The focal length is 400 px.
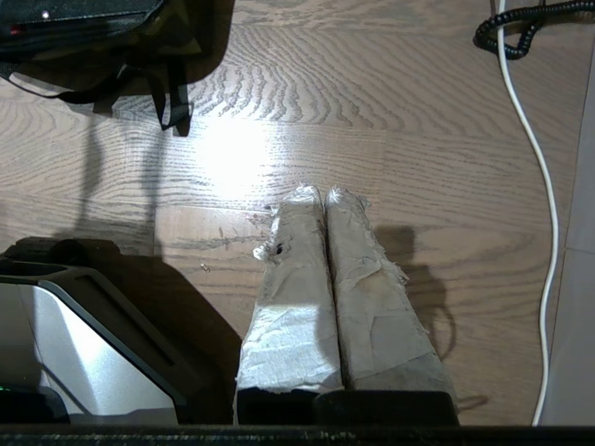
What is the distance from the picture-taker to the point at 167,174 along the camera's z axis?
58.2 centimetres

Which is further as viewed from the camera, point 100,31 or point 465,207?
point 465,207

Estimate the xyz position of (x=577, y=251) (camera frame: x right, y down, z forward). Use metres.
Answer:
(0.393, 0.040, 0.569)

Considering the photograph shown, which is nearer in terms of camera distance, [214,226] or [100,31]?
[100,31]

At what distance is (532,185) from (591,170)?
0.07 meters

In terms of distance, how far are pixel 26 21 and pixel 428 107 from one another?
1.645 ft

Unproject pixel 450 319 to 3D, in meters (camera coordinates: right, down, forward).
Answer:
(0.227, 0.145, 0.605)

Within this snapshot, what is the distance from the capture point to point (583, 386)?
1.771 feet

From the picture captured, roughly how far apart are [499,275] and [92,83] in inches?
25.69

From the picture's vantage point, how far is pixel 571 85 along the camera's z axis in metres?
0.57

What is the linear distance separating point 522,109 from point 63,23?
58.9 centimetres

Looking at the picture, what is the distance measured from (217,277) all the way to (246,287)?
0.151 feet

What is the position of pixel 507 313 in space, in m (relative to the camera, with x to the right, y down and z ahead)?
(0.313, 0.135, 0.604)

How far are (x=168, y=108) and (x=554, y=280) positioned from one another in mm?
614

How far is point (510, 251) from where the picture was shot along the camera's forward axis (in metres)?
0.59

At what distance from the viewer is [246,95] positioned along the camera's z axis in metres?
0.57

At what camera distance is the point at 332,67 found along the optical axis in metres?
0.57

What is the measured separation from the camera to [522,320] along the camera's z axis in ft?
1.99

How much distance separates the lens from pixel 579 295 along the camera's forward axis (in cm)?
56.1

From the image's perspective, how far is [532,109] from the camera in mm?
573
